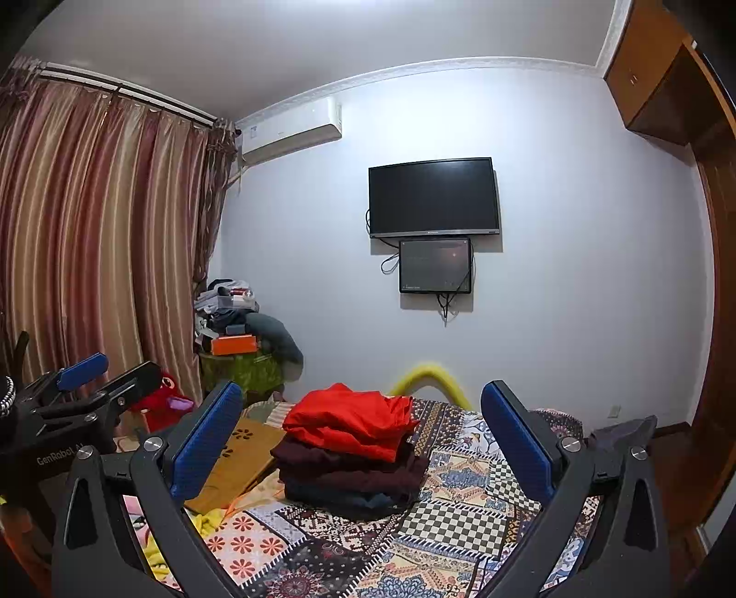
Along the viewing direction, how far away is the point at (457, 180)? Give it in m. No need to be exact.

1.3

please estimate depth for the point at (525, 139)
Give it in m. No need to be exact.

1.2

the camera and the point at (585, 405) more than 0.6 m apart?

Yes

